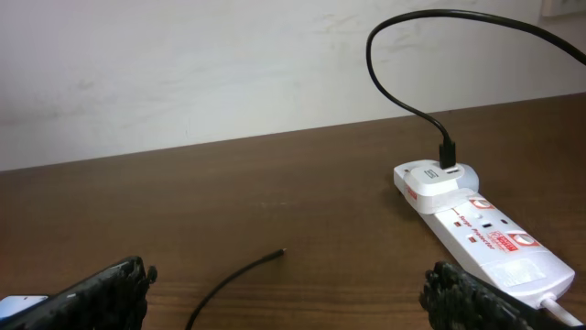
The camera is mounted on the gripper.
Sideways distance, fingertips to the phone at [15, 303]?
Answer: 31.9 centimeters to the left or so.
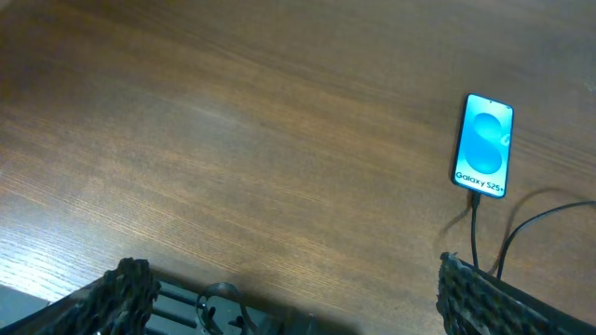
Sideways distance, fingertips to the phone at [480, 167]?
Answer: 26.1 centimeters to the right or so.
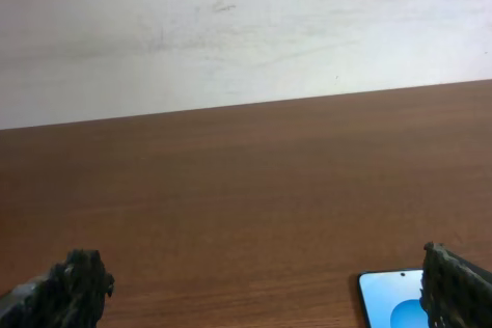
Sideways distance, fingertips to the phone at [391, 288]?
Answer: 10.0 centimeters to the right or so.
